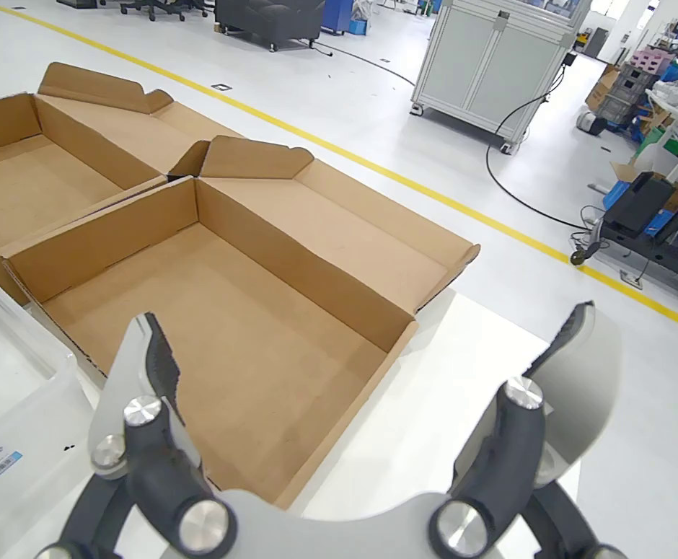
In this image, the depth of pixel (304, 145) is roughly 6.7ft.
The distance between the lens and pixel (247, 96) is 7.9ft.
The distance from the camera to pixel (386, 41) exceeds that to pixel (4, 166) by 14.9ft.
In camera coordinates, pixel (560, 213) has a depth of 7.1ft.
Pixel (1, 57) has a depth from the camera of 7.1ft.
